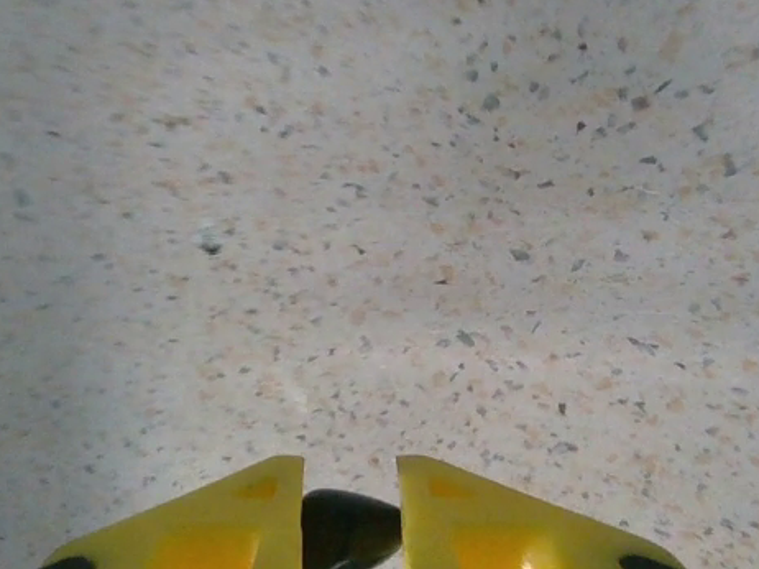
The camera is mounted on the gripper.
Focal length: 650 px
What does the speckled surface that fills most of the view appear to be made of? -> It appears to be made of terrazzo or a similar speckled stone.
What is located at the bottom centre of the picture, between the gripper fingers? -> A dark, rounded, glossy object
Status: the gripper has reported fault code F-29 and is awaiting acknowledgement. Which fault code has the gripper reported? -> The gripper has reported fault code F-29.
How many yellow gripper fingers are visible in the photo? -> There are two yellow gripper fingers visible.
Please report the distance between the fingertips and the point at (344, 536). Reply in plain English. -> The straight-line distance between the gripper tips and the point at (344, 536) is 0.8 cm.
